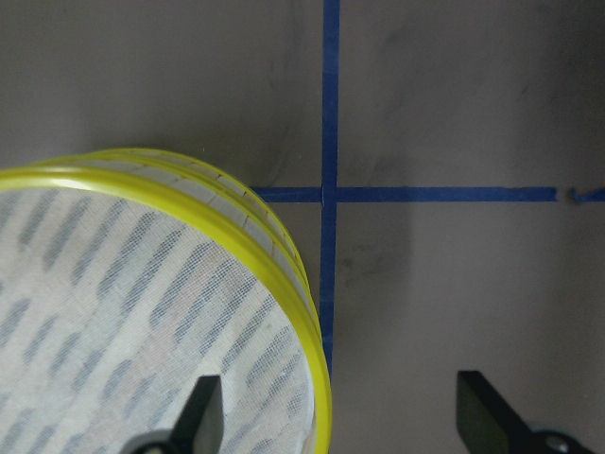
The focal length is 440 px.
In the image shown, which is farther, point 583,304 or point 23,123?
point 583,304

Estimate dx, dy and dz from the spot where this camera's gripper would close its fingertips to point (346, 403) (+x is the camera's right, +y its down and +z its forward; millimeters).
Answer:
(17, 72, 163)

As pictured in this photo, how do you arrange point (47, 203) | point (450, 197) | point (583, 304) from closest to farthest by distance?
point (47, 203)
point (450, 197)
point (583, 304)

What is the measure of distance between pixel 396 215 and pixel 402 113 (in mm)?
67

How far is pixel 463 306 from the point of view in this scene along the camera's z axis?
31.0 centimetres

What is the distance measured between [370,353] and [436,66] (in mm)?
200

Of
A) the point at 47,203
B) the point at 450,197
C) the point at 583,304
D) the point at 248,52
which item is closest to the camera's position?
the point at 47,203

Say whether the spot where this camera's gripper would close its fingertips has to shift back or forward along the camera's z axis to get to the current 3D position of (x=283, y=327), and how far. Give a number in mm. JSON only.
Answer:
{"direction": "forward", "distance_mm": 53}

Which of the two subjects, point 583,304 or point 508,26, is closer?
point 508,26

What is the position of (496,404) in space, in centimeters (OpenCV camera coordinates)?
(5.4, 5.1, 12.4)

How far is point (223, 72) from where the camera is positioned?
27.0cm

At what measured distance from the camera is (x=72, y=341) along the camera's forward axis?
0.21m

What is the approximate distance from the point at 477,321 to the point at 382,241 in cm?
9.3

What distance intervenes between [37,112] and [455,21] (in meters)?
0.27

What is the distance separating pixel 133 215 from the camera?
0.20 meters

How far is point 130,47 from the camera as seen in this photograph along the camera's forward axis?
0.27 metres

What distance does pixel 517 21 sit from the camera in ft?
0.89

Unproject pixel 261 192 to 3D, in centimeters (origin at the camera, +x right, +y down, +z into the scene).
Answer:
(-3.1, -2.1, 28.6)

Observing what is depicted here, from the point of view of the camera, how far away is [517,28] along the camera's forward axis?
0.893 feet

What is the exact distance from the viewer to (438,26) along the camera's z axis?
27.0 centimetres

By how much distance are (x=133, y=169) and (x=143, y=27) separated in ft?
0.41

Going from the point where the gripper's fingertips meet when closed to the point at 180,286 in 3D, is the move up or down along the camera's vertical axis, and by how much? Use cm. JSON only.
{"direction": "up", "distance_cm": 3.1}

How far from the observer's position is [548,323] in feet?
1.04

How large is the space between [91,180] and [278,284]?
0.275ft

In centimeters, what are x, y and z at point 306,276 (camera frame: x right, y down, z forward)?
(-0.1, 3.6, 29.9)

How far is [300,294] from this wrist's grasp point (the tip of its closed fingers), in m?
0.04

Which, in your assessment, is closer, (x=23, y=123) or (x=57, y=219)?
(x=57, y=219)
